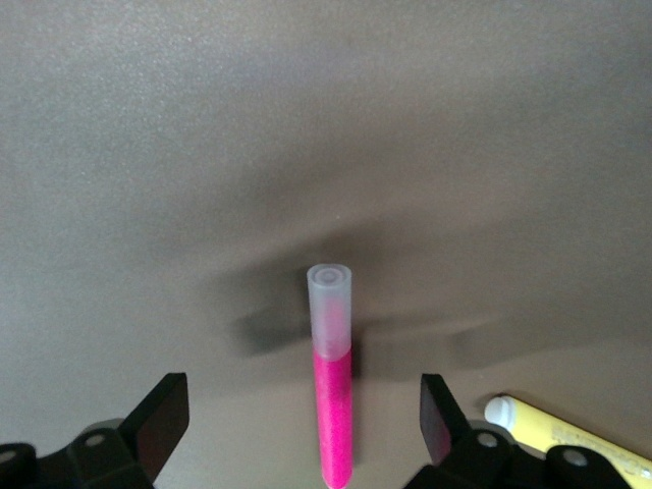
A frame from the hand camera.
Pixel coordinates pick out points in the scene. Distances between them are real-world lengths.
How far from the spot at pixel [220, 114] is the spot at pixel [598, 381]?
approximately 17.8 cm
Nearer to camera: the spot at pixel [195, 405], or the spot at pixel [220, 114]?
the spot at pixel [220, 114]
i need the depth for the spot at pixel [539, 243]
approximately 13.2 cm
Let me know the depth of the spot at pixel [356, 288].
approximately 15.1 cm
